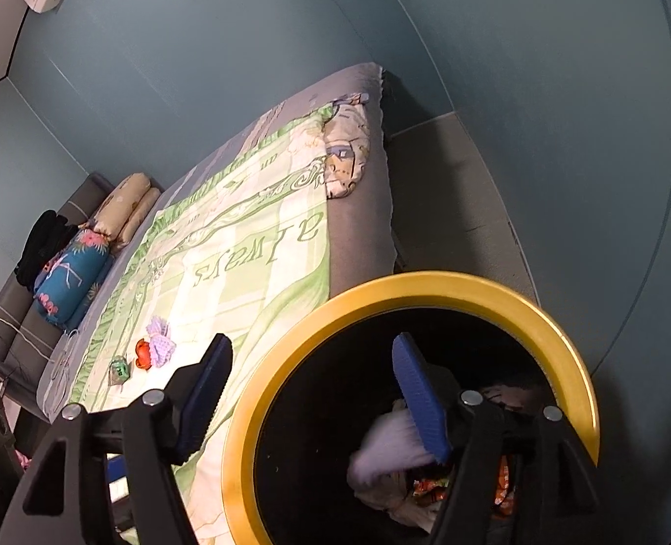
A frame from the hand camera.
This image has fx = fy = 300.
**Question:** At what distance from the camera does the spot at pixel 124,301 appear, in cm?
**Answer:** 87.8 cm

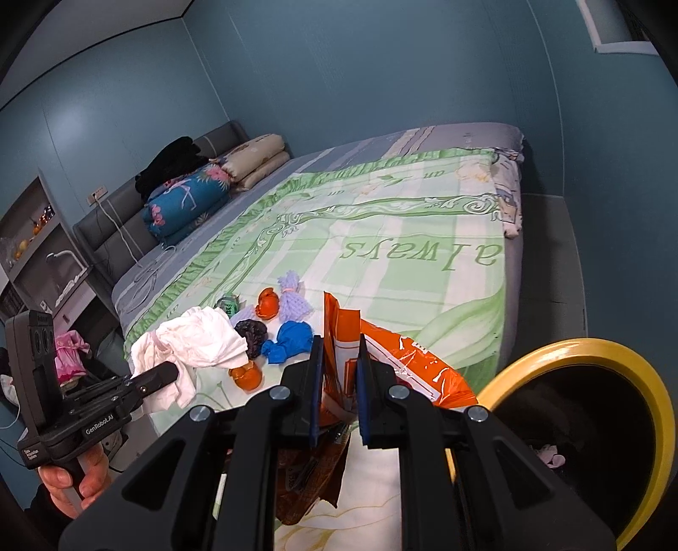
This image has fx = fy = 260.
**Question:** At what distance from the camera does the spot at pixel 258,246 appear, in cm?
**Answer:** 81.5 cm

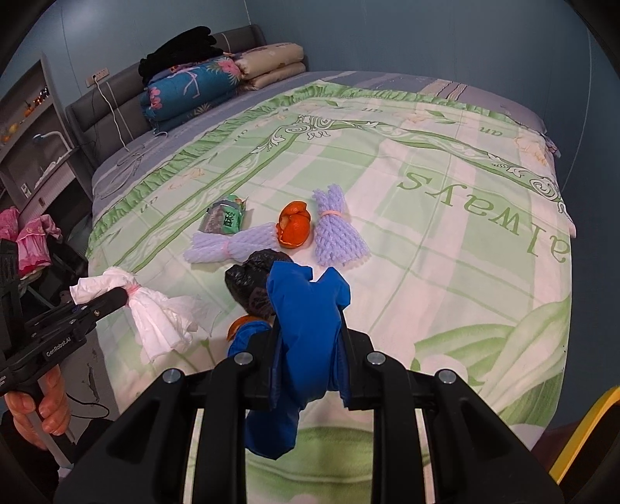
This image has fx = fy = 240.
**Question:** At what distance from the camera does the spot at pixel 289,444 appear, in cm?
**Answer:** 7.9 cm

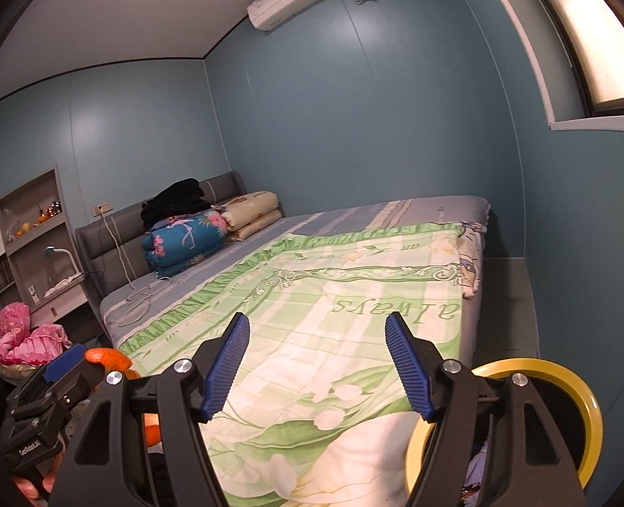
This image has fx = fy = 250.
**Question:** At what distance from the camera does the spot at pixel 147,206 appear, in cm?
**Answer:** 158.6 cm

